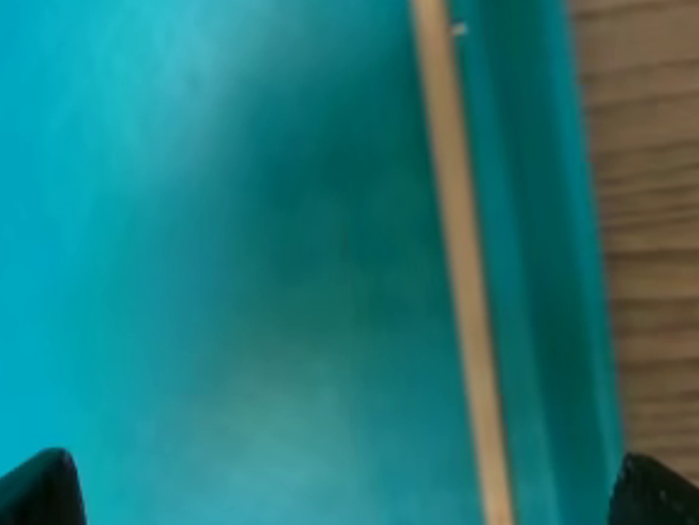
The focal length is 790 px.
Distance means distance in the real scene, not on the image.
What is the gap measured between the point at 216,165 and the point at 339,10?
0.140ft

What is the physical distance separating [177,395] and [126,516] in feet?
0.130

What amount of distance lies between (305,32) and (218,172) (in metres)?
0.036

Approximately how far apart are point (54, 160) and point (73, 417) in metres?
0.066

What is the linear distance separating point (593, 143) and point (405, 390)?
0.235ft

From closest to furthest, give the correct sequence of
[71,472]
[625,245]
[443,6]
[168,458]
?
[71,472] → [443,6] → [625,245] → [168,458]

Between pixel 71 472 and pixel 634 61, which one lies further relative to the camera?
pixel 634 61

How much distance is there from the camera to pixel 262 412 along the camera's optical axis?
0.193 meters

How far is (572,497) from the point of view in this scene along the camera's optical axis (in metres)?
0.196

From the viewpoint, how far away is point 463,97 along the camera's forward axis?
0.533 feet

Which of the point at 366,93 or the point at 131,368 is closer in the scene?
the point at 366,93

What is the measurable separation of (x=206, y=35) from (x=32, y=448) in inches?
4.49

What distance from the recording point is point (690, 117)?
0.166m

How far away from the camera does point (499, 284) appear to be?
178 millimetres

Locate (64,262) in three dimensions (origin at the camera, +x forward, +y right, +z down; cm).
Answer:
(18.1, -6.6, 0.0)

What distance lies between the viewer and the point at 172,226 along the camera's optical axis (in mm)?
176

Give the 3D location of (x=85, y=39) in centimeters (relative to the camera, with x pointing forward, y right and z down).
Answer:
(16.1, -5.6, -4.7)

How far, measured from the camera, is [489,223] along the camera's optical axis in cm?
17.3

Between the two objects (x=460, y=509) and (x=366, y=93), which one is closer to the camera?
(x=366, y=93)

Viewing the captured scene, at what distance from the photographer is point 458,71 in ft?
0.526

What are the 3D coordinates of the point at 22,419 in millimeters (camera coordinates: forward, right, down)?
(197, -81, 39)

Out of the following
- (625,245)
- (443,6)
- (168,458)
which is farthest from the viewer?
(168,458)

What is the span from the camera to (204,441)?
7.76 inches
